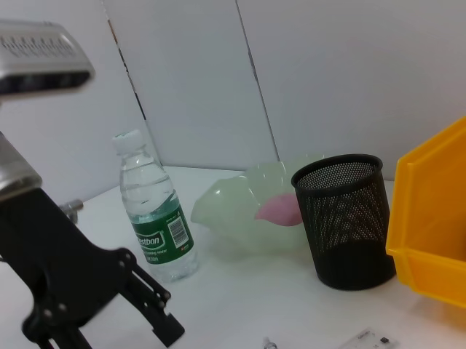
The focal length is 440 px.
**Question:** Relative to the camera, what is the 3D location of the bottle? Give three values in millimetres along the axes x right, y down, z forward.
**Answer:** -97, 23, 483

